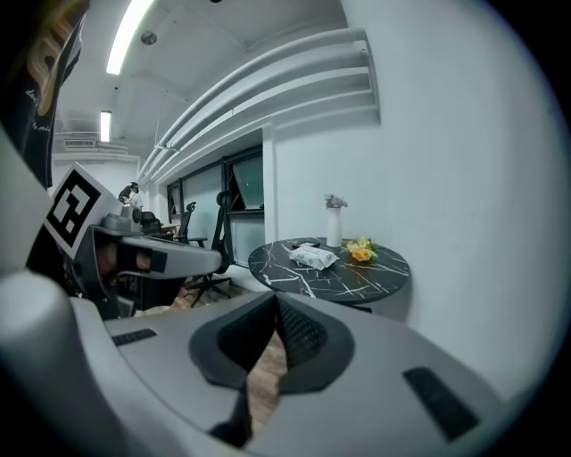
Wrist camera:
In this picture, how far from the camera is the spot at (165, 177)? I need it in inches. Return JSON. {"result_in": 100.6}
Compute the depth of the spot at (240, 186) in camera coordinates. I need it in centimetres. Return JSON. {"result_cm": 195.8}
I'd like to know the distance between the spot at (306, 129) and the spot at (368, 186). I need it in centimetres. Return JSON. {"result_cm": 72.4}
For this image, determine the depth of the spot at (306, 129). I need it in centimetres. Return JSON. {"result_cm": 102.9}
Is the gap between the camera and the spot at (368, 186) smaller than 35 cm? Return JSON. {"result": false}
